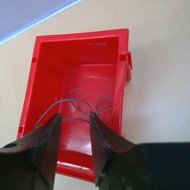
For alignment with the red bin at x=46, y=75, what lateral step should the arm take? Tell me briefly.
Estimate: 0.042 meters to the left.
Find the distance between the red bin at x=46, y=75 and the camera. Tell me briefly.
0.218 meters from the camera.
